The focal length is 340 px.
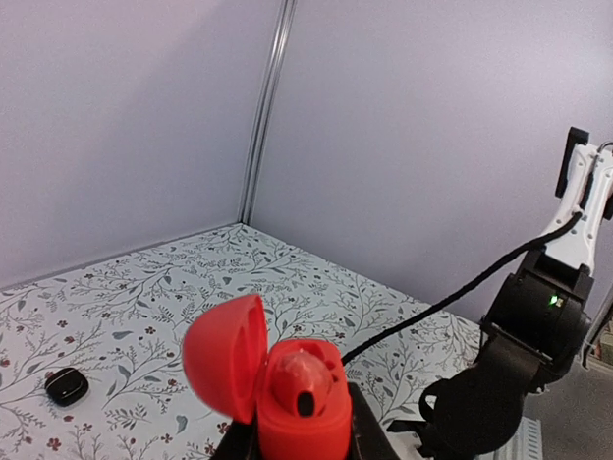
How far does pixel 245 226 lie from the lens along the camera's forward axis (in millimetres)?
942

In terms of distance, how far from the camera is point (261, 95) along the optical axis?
889 mm

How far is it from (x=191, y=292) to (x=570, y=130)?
0.636 metres

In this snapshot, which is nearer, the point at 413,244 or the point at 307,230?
the point at 413,244

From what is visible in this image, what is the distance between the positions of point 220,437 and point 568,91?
0.834 metres

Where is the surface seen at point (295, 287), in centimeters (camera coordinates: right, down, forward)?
(-2.3, 11.9, 68.5)

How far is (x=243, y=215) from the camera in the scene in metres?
1.012

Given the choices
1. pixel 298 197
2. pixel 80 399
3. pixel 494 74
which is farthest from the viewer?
pixel 298 197

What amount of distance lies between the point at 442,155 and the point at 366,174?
0.636 feet

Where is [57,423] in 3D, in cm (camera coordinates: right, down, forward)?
(-27.4, 21.4, 25.6)

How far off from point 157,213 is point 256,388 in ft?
2.411

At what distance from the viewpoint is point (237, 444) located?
6.3cm

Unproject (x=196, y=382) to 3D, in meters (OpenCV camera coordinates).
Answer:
(-0.022, 0.031, 0.061)

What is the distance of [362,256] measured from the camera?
2.835ft

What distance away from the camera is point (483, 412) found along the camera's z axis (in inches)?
6.33

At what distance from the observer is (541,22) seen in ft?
1.715

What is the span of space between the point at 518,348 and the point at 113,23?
0.709 meters

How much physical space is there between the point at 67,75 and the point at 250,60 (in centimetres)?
49.3

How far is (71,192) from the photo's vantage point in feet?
1.675

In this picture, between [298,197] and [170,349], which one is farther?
[298,197]

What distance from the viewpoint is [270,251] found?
32.59 inches

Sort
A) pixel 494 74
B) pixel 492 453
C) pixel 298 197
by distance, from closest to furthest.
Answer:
pixel 492 453
pixel 494 74
pixel 298 197

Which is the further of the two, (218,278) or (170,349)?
(218,278)
